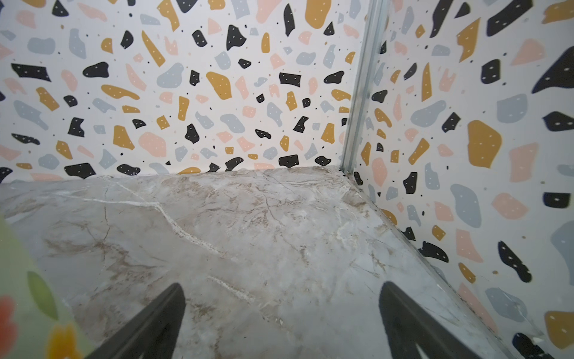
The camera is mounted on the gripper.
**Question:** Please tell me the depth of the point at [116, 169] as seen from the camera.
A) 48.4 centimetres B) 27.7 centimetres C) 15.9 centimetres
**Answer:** A

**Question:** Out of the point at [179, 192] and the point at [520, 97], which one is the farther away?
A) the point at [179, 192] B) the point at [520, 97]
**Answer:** A

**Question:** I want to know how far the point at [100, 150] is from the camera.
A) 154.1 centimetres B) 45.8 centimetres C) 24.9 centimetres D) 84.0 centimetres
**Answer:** B

